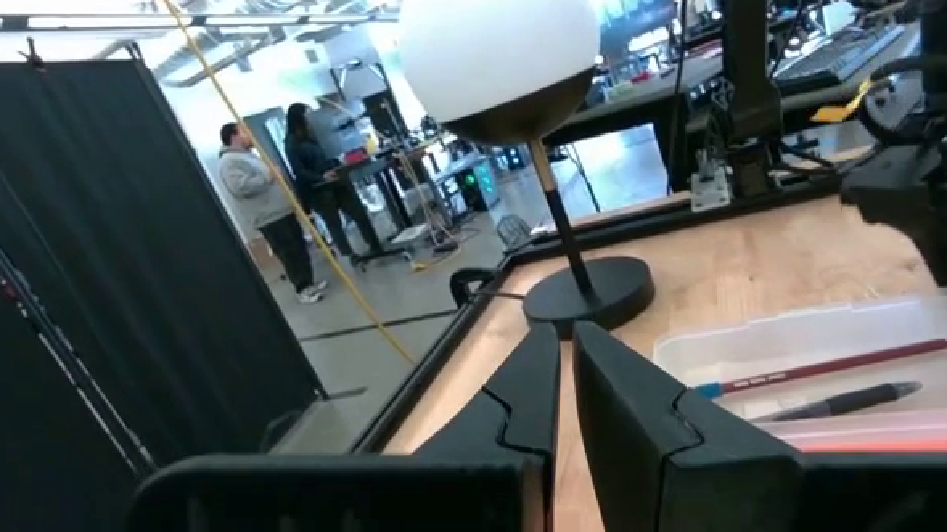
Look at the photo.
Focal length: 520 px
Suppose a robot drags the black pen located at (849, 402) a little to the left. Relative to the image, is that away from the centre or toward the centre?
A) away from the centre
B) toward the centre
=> B
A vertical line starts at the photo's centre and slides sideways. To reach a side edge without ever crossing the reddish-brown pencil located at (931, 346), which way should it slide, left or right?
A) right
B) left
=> B
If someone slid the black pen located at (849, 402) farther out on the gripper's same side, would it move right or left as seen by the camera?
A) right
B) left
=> A
